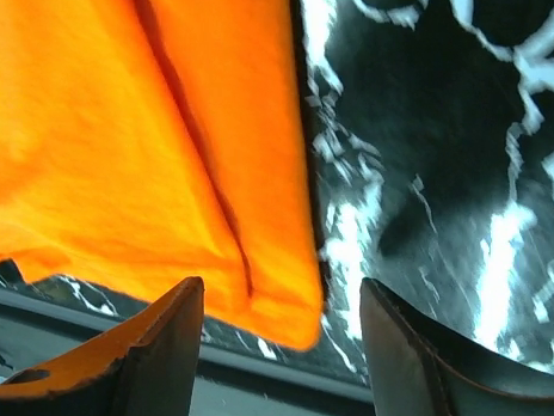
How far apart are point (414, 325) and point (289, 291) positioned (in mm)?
72

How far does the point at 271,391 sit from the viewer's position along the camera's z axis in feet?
0.80

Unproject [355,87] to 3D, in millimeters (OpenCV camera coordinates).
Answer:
(19, -30, 117)

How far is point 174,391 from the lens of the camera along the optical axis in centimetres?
11.2

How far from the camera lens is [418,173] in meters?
0.12

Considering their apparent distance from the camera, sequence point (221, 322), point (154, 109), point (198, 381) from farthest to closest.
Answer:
point (198, 381) → point (221, 322) → point (154, 109)

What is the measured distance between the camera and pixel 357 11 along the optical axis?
10.5 cm

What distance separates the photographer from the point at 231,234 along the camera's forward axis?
161 mm

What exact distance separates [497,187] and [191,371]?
3.80 inches

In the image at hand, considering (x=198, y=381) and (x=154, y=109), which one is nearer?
(x=154, y=109)

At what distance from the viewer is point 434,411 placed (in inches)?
3.02

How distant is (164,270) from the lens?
177mm

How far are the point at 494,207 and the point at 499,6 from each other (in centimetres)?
5.1

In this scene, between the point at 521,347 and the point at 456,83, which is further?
the point at 521,347

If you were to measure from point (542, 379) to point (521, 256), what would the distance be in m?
0.06

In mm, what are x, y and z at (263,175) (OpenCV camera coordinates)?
(-4, -9, 137)

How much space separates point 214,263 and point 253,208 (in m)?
0.03

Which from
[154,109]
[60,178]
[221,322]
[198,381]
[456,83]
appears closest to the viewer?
[456,83]

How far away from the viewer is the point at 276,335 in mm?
185

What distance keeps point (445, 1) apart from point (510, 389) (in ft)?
0.25

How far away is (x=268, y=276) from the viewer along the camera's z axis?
6.64 inches

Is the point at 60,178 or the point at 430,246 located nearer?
the point at 430,246

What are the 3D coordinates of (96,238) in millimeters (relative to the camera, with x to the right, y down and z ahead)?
(-67, 11, 175)
